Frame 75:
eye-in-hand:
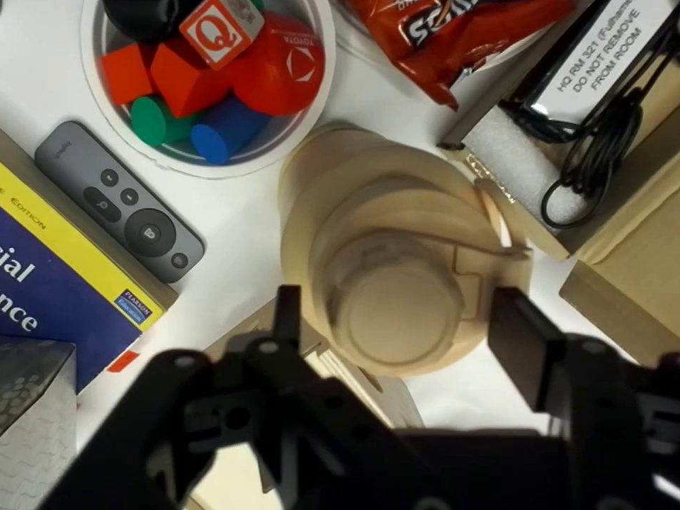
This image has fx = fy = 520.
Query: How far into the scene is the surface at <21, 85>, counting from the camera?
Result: 36 cm
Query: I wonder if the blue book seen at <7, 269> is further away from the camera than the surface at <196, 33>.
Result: Yes
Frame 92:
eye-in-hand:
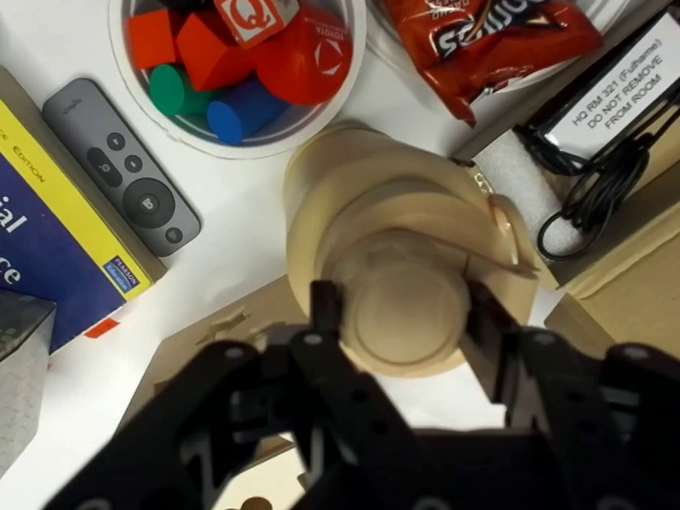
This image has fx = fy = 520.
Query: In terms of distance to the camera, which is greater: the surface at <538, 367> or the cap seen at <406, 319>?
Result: The cap seen at <406, 319>
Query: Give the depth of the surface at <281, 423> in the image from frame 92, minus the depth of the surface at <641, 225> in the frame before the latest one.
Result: -26 cm
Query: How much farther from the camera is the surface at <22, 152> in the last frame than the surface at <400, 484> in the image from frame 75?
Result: 26 cm
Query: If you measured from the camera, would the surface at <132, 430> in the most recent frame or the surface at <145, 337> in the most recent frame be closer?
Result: The surface at <132, 430> in the most recent frame
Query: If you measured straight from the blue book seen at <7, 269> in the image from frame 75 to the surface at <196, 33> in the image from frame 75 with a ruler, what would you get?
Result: 22 cm
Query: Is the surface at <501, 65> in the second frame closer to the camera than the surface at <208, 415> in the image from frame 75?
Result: No
